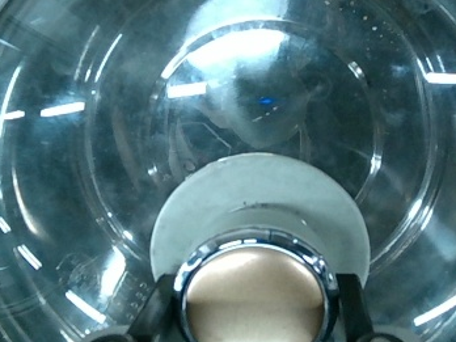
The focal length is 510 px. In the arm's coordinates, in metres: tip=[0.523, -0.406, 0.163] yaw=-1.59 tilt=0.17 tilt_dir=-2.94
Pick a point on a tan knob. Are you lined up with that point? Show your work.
Tan knob: pixel (256, 313)
Spot straight below the gripper: (257, 301)
Offset right in the picture ≈ 0.000 m
Offset up in the picture ≈ 0.012 m, ignoring height (the point only appears below the landing spot because of the viewpoint)
Picture right, in the arm's axes = (cos(yaw), sin(yaw)) = (cos(-1.59), sin(-1.59)) = (-0.019, -1.000)
Picture up, in the arm's axes = (-sin(yaw), cos(yaw)) = (1.000, -0.019)
Move = offset right × picture right + offset up × picture up = 0.000 × (-0.019, -1.000) + 0.012 × (1.000, -0.019) = (0.012, 0.000) m
Target = tip + move = (0.523, -0.406) + (0.012, 0.000) = (0.535, -0.406) m
Distance to move = √(0.012² + 0.000²) = 0.012 m
Lined up (within 0.02 m)? 0.012 < 0.02, so yes
